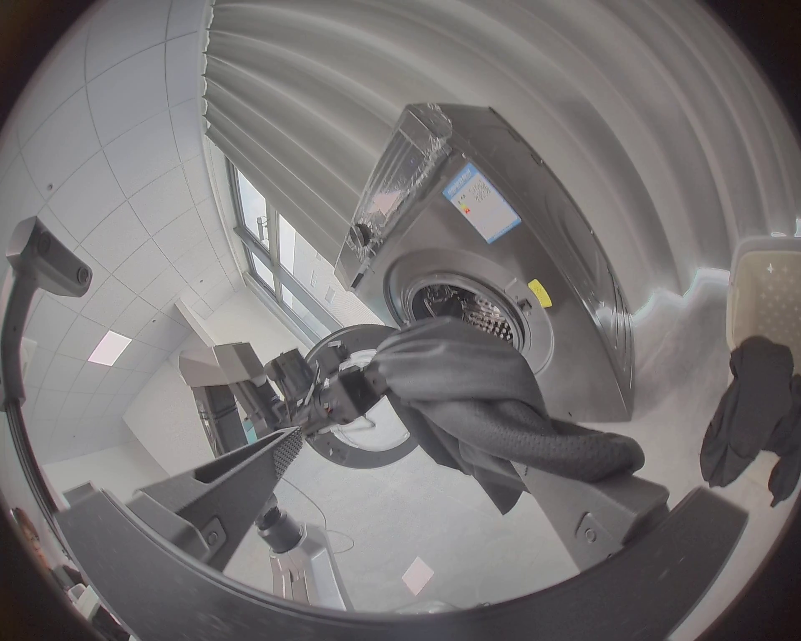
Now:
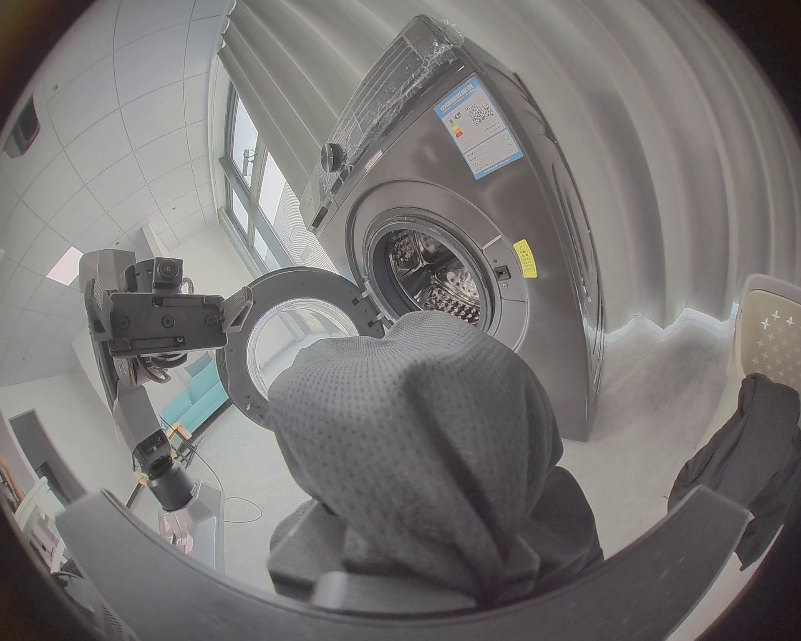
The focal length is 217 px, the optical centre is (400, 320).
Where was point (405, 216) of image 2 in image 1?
[435, 274]
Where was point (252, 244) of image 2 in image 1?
[281, 298]
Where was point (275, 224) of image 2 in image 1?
[296, 274]
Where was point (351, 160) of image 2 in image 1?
[379, 237]
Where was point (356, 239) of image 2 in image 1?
[393, 295]
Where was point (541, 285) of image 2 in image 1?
[557, 310]
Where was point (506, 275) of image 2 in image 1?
[527, 306]
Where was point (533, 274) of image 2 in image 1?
[549, 304]
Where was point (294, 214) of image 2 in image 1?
[311, 262]
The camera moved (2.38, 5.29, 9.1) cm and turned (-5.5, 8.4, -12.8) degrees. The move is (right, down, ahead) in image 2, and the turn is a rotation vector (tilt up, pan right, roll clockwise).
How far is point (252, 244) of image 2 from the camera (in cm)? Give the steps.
In image 1: (281, 298)
Lens distortion: too large to triangulate
Estimated depth ≈ 316.6 cm
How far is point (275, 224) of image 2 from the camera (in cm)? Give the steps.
In image 1: (296, 274)
Lens distortion: too large to triangulate
Estimated depth ≈ 230.7 cm
